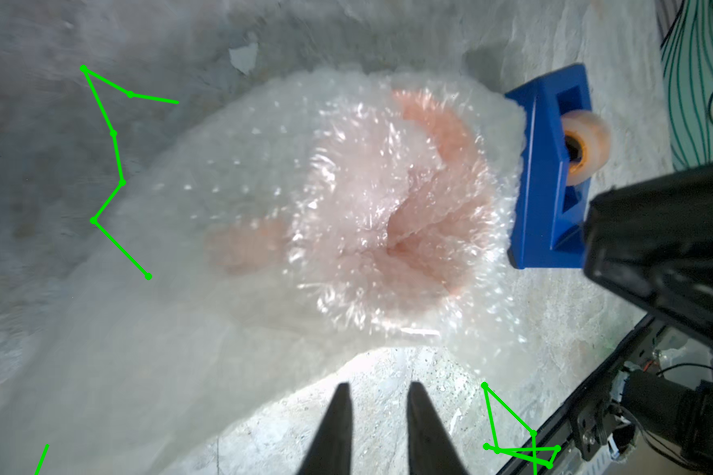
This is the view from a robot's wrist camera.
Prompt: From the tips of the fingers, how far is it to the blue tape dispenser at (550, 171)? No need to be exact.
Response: 200 mm

